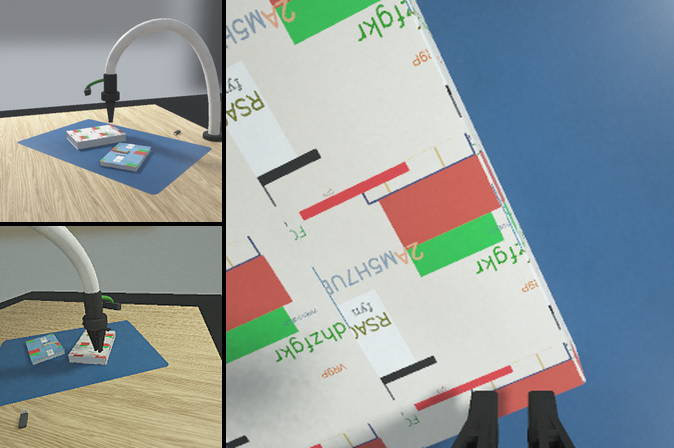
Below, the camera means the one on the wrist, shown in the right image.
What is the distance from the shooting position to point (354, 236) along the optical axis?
0.156 m

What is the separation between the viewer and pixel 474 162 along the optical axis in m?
0.145

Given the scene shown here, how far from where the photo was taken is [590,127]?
0.540 feet

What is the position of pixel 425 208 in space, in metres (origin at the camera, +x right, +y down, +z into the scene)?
(-0.008, -0.005, 0.150)

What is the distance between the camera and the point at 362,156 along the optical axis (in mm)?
150

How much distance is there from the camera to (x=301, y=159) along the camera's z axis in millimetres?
153

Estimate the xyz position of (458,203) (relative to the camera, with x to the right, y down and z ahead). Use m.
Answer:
(0.004, -0.007, 0.148)

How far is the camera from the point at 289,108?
15.0cm

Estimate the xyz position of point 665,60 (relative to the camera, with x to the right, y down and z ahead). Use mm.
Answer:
(84, -64, 155)

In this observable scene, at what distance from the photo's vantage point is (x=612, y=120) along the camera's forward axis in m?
0.163

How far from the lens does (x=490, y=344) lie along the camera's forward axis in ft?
0.518

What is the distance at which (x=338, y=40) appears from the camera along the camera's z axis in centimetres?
14.3
